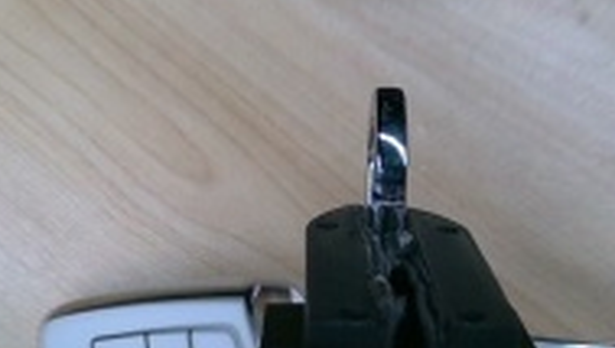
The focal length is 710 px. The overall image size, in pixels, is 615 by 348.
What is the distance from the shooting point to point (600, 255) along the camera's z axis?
0.505 feet

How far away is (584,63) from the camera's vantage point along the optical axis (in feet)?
0.525

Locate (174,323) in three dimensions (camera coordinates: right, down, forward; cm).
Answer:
(-2.8, 3.1, 14.6)

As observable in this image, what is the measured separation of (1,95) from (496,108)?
117 mm

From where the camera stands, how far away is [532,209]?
0.157m

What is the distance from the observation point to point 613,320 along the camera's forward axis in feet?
0.496

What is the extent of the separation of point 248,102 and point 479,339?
0.102 m

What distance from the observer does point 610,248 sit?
6.06 inches

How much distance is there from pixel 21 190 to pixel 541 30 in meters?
0.126

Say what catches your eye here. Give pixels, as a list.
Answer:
- shiny metal ring (385, 151)

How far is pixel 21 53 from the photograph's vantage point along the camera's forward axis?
0.573 feet

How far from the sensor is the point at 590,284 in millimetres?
153

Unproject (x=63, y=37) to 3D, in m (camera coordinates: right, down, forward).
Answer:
(-0.058, -0.032, 0.174)

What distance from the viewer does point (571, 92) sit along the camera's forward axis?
159mm

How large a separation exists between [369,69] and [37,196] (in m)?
0.083
